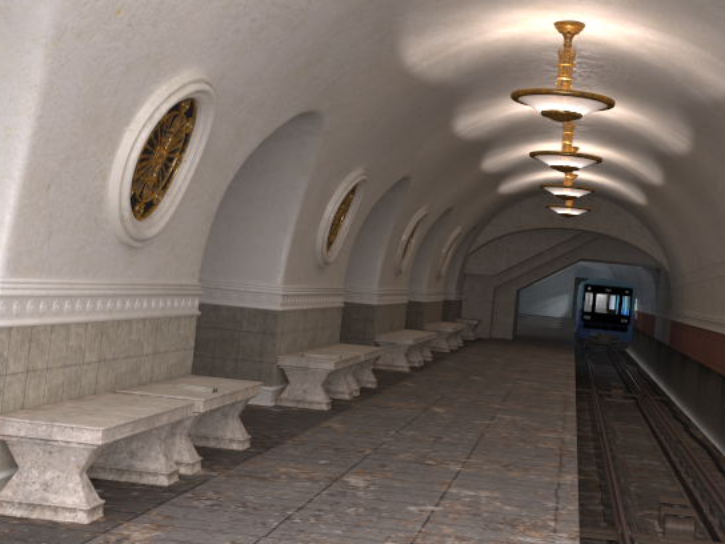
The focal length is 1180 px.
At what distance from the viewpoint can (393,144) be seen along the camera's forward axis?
14318 mm

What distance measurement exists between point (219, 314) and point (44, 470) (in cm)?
596

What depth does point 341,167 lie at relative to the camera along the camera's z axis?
13.0 m

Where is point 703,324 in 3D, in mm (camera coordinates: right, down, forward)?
(6693, 1047, 22828)

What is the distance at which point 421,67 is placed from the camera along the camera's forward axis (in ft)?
38.9

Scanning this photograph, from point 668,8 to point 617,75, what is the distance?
359cm

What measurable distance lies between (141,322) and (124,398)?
2.89 feet

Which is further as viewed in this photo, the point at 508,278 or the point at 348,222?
the point at 508,278

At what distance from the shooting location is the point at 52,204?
6.80 metres

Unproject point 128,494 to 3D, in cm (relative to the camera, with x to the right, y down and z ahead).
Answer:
(-137, 131, 725)

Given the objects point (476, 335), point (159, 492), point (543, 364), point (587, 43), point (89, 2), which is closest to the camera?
point (89, 2)

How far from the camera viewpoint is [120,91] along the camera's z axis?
704 cm

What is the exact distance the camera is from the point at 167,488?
750 cm

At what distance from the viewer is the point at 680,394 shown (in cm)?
2740

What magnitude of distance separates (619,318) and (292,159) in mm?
35425

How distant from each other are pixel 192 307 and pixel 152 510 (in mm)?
2877

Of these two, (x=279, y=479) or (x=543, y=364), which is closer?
(x=279, y=479)

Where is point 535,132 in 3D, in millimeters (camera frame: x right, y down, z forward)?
(2767, -2235, 18744)

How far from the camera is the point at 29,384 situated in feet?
22.5

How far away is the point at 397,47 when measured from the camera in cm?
1072

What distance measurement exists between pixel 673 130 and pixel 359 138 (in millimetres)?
4779

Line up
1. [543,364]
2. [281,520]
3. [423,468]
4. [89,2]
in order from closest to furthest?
[89,2] < [281,520] < [423,468] < [543,364]

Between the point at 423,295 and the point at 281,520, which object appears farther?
the point at 423,295
